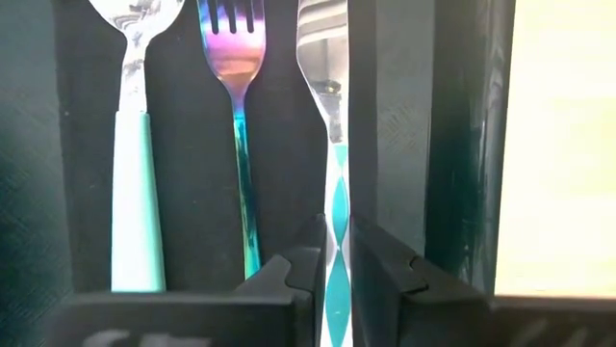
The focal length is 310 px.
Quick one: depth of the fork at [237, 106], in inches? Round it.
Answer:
5 inches.
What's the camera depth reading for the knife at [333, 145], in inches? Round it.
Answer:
Estimated at 4 inches.
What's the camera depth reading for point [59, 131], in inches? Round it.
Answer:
Estimated at 5 inches.
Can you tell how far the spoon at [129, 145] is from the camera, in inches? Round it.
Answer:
It's roughly 4 inches from the lens.
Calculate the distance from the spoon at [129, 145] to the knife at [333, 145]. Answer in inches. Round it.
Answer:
Just about 3 inches.
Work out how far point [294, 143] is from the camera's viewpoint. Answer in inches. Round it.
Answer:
About 5 inches from the camera.
